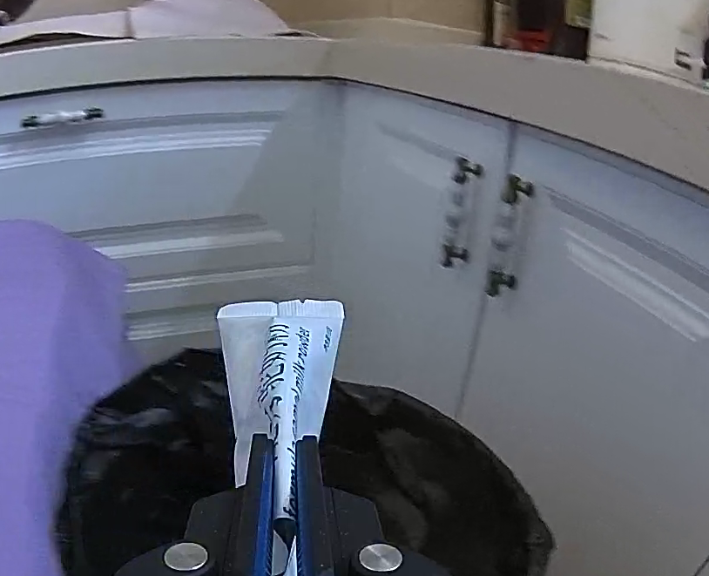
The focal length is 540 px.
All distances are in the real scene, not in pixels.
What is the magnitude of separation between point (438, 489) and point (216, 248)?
599 millimetres

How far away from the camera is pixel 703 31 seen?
47.2 centimetres

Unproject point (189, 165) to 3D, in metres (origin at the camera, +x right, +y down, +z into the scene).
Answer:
(-0.242, -0.186, 0.762)

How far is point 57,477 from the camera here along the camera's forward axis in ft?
0.687

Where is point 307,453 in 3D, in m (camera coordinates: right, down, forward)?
(-0.010, 0.035, 0.111)

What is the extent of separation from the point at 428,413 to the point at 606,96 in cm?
26.3

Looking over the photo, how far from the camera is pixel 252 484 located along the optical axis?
9.6cm

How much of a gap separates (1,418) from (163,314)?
0.668m

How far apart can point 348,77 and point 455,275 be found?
34.0 cm

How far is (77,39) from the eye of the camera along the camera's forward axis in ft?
2.132

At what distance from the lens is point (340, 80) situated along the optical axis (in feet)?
2.609

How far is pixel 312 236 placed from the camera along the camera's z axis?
900mm

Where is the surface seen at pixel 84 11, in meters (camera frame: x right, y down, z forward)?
(-0.603, -0.661, 1.022)

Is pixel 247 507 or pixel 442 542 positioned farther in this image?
pixel 442 542

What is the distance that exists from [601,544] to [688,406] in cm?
16.2

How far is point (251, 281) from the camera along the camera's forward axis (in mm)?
891

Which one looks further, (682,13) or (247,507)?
(682,13)

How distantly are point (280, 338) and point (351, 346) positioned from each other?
74.9cm

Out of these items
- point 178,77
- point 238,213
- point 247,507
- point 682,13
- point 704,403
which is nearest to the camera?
point 247,507

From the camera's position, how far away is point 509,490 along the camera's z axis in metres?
0.299

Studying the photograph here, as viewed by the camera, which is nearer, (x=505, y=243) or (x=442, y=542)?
(x=442, y=542)

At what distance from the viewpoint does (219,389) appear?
0.373 metres

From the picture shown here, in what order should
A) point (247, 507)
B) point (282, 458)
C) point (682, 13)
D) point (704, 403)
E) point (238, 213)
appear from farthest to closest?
point (238, 213)
point (682, 13)
point (704, 403)
point (282, 458)
point (247, 507)
